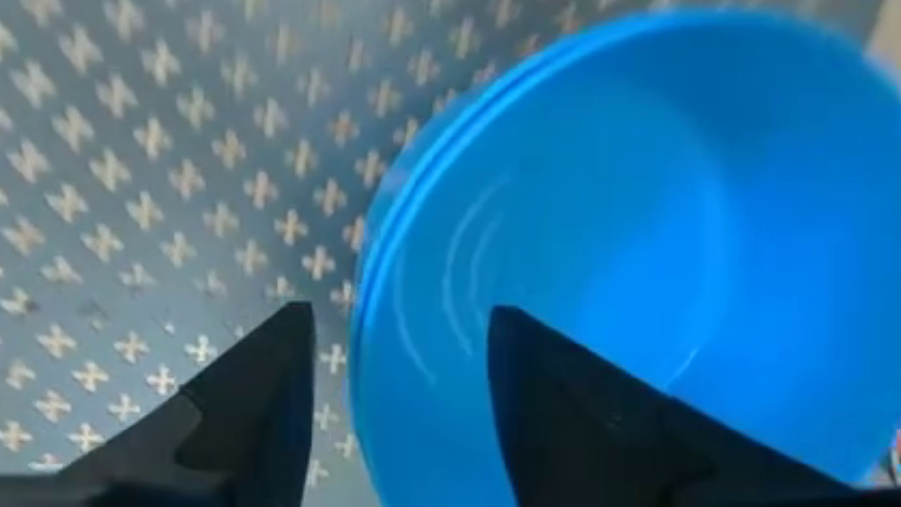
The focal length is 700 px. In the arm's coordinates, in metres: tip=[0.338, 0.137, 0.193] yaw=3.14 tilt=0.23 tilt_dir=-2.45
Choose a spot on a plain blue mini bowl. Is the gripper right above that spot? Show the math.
Plain blue mini bowl: pixel (678, 192)
Going straight down, the gripper lands at: (353, 256)
Gap right in the image ≈ 0.069 m
Gap up in the image ≈ 0.015 m
Image right, in the arm's axes = (cos(yaw), sin(yaw)) = (cos(3.14), sin(3.14)) = (-1.000, 0.002)
Image up, in the arm's axes = (-sin(yaw), cos(yaw)) = (-0.002, -1.000)
Move = gap right · image right + gap up · image up = 0.069 · (-1.000, 0.002) + 0.015 · (-0.002, -1.000) = (-0.069, -0.015) m
Goal = tip + move = (0.338, 0.137) + (-0.069, -0.015) = (0.269, 0.122) m
Distance to move = √((-0.069)² + (-0.015)²) = 0.071 m
Lined up (within 0.02 m)? 0.071 ≥ 0.02, so no
